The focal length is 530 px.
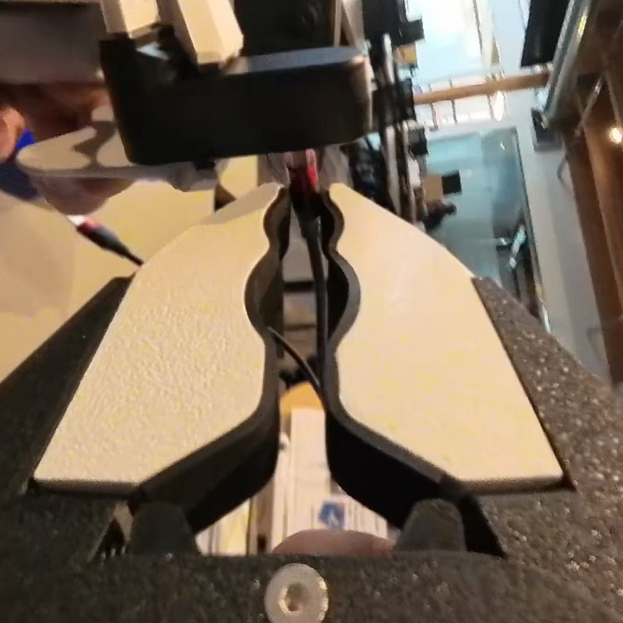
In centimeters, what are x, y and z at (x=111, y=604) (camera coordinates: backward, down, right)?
(-5.5, 2.6, -1.9)

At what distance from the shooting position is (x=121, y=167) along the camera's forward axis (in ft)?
0.495

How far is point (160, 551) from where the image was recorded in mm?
62

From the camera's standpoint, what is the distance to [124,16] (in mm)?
106

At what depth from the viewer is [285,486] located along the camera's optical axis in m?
0.646

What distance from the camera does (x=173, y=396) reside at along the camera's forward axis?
3.01 inches

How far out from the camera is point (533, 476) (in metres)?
0.069

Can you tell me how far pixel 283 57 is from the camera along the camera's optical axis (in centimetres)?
11.7

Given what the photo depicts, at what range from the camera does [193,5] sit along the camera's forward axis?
0.114 meters

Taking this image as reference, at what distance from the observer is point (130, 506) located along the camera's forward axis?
6.7 cm
